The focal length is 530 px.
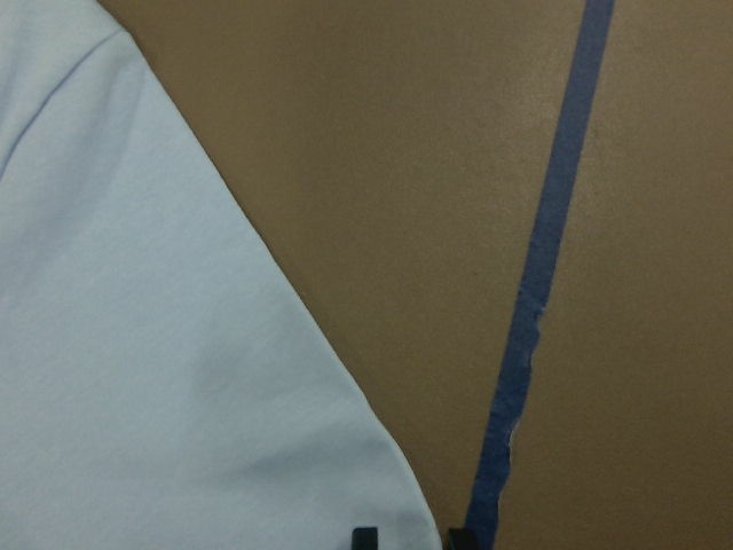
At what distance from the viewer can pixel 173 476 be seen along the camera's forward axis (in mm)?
173

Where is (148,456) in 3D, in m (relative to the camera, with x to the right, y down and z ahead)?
(-0.073, 0.061, 0.175)

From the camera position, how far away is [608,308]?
0.572 ft

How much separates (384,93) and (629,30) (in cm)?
9.2

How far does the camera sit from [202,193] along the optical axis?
0.627 feet

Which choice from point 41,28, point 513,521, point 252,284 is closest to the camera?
point 513,521

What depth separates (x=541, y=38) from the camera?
194 millimetres

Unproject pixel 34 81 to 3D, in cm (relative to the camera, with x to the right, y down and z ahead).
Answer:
(-12.8, -7.4, 20.3)

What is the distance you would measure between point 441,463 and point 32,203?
17.2 centimetres

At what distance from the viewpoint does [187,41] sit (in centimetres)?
20.4

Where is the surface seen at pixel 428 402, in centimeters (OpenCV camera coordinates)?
(2.0, 4.2, 17.2)

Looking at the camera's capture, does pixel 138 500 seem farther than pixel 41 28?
No

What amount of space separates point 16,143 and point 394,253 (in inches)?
5.83

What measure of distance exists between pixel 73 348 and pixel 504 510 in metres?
0.153

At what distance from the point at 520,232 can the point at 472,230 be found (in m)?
0.016

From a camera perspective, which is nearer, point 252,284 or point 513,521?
point 513,521

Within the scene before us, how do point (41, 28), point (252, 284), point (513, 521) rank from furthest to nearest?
1. point (41, 28)
2. point (252, 284)
3. point (513, 521)

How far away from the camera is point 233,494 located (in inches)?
6.73

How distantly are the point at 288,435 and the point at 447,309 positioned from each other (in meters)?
0.067

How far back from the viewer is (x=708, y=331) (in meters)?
0.171

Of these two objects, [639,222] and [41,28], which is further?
[41,28]

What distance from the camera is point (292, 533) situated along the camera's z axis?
0.167 metres

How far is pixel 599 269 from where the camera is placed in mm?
177
